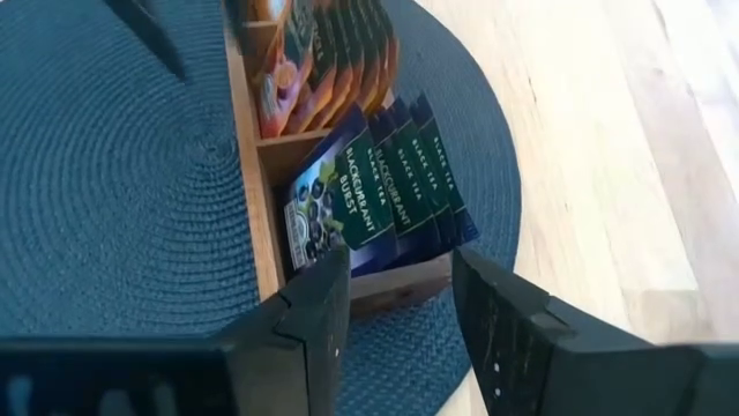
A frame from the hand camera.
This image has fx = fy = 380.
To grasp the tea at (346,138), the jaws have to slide left.
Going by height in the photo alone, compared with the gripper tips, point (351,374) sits lower.
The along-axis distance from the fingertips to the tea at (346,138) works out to 6.4 centimeters.
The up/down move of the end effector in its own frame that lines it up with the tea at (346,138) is 2.8 centimeters up.
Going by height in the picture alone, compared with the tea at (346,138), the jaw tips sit lower.
